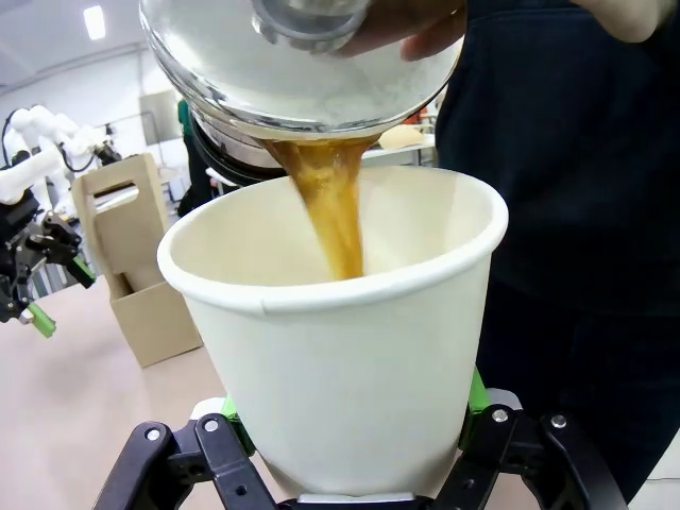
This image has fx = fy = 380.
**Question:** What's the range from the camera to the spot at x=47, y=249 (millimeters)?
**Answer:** 352 mm.

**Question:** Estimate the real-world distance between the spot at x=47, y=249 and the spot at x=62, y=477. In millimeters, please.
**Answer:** 248 mm.

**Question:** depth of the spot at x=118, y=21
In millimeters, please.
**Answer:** 3758 mm.

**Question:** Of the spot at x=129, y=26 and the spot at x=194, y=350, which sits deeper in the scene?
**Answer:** The spot at x=129, y=26.

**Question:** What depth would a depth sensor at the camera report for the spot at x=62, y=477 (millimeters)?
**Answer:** 248 mm.

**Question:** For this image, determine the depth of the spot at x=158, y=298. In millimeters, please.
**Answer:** 391 mm.

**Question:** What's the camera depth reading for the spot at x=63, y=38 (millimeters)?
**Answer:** 3467 mm.

